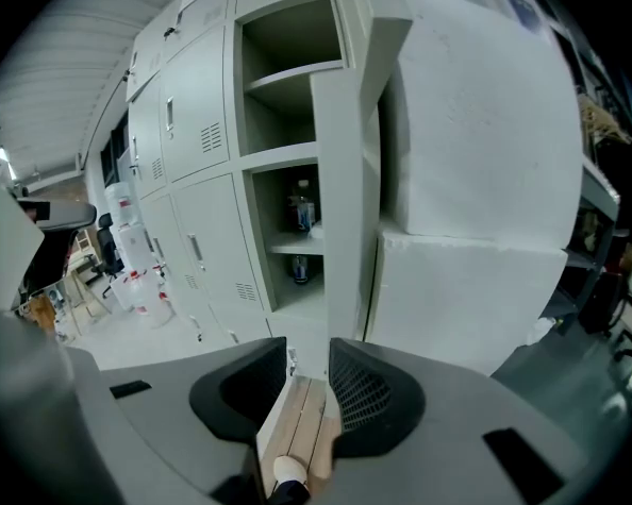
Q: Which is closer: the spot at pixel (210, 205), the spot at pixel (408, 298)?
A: For the spot at pixel (210, 205) versus the spot at pixel (408, 298), closer to the camera is the spot at pixel (408, 298).
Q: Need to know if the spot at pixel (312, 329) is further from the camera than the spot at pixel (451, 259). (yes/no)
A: yes
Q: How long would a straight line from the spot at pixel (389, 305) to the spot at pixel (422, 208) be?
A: The spot at pixel (389, 305) and the spot at pixel (422, 208) sit about 18.3 centimetres from each other.
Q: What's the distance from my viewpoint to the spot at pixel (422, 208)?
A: In this image, the depth of the spot at pixel (422, 208) is roughly 22.4 centimetres.
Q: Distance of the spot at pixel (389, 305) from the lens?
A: The range from the camera to the spot at pixel (389, 305) is 28.5 centimetres.
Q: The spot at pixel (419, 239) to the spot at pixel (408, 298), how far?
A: Measured point to point, the spot at pixel (419, 239) and the spot at pixel (408, 298) are 11.1 centimetres apart.
